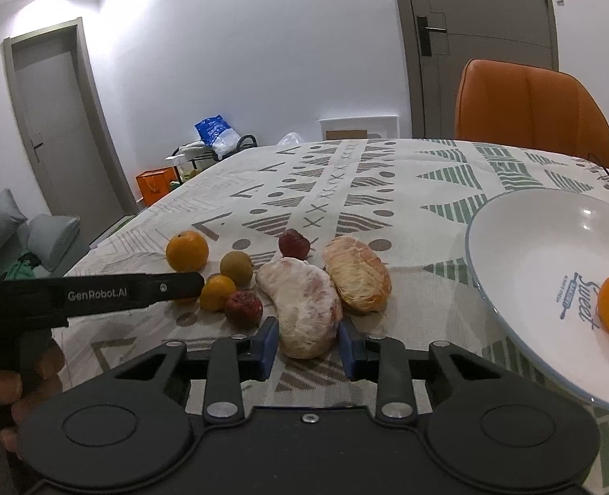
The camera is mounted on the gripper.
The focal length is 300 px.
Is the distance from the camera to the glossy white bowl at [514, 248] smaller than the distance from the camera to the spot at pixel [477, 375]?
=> No.
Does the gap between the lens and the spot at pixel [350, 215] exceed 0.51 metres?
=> No.
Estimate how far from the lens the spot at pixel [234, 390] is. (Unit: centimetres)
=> 6.4 centimetres.
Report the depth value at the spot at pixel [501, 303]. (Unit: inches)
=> 5.0 inches.
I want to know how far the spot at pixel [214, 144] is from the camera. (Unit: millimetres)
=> 1732 millimetres.
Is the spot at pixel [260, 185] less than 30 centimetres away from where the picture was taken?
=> No.
